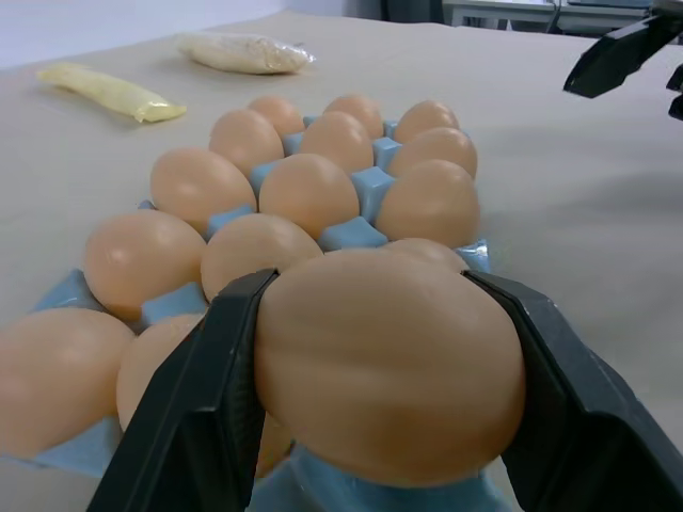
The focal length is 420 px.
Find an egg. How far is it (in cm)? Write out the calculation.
Position in the image: (390, 367)
Edge pixels: (255, 368), (523, 368)
Apparent span = 523 - 255 = 268 px
Actual span ≈ 4.4 cm
Distance from the camera = focal length · actual span / apparent span = 420 · 4.4 / 268 = 6.9 cm
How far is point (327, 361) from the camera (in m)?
0.07
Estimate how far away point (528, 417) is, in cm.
6.6
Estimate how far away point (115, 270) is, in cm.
13.8
